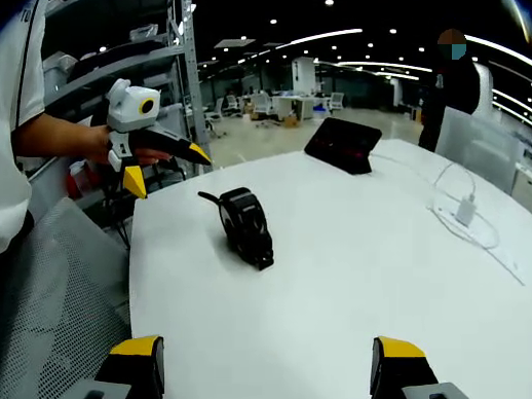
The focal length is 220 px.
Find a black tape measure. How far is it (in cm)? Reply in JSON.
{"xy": [240, 211], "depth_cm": 26.1}
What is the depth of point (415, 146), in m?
0.753
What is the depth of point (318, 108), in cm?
403.6
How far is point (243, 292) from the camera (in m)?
0.258
